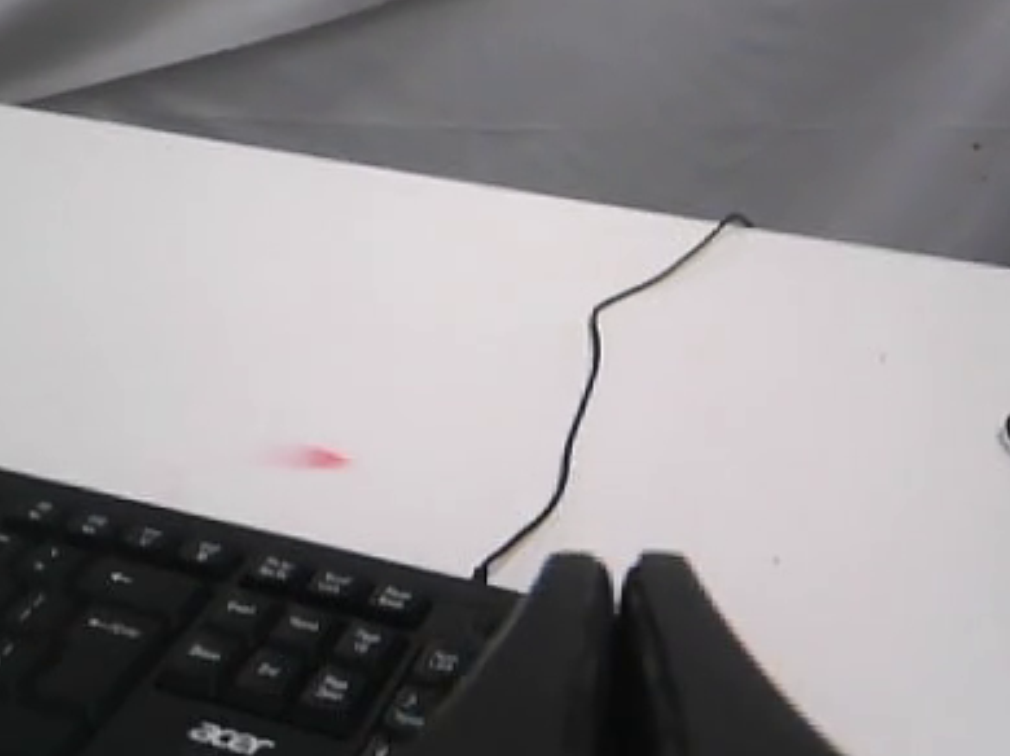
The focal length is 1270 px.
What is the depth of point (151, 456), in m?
0.468
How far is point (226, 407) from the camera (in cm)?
50.2
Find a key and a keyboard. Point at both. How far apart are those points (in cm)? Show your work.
Key: pixel (270, 677), depth ≈ 33.7 cm
Keyboard: pixel (63, 702), depth ≈ 32.6 cm
Difference in the image plane ≈ 4.9 cm
Depth difference = 33.7 - 32.6 = 1.1 cm
Distance = sqrt(difference in the image plane^2 + depth difference^2) = sqrt(4.9^2 + 1.1^2) = 5.0 cm
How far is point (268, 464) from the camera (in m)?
0.470
